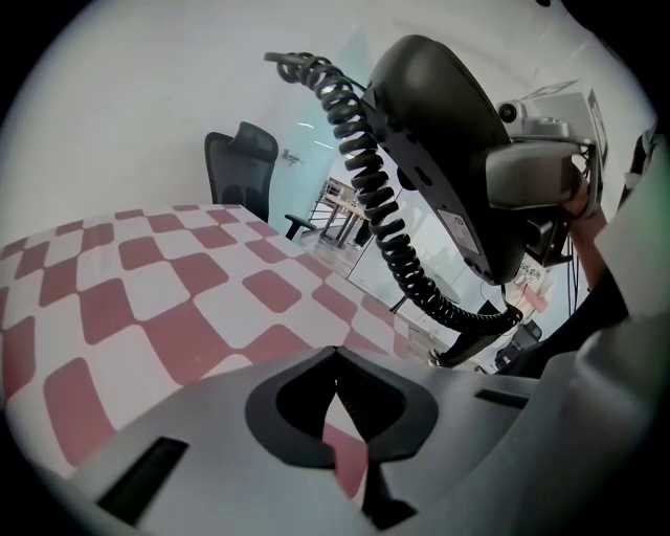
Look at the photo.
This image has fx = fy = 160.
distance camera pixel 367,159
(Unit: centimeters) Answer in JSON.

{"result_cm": 7.2}

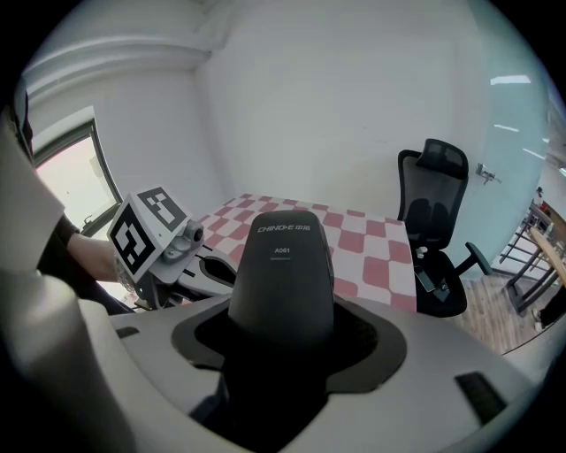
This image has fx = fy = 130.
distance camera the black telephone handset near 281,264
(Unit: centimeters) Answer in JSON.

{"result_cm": 8.1}

